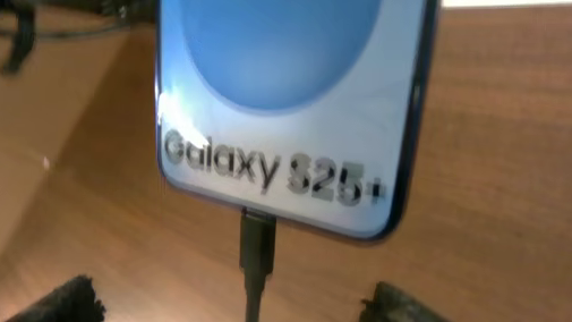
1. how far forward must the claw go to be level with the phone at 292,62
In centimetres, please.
1.8 cm.
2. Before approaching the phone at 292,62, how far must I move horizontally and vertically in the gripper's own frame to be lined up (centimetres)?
1.4 cm right / 5.6 cm up.
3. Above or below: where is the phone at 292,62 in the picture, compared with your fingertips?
Above.
